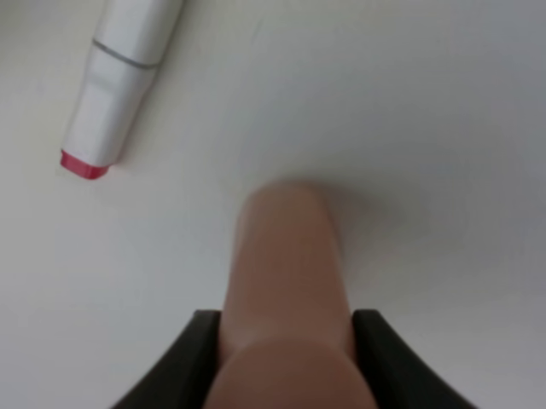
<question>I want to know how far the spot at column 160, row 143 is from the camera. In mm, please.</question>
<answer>155</answer>
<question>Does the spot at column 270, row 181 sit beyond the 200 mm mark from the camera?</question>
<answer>no</answer>
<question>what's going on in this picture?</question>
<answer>a blurry brownish-pink rounded object sits between two dark gripper fingers over a pale surface, with a white marker-like object with a pinkish-red end lying at the upper left.</answer>
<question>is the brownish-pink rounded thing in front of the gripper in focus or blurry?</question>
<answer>blurry</answer>
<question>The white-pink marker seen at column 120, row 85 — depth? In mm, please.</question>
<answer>136</answer>
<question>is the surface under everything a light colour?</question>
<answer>yes, it's pale</answer>
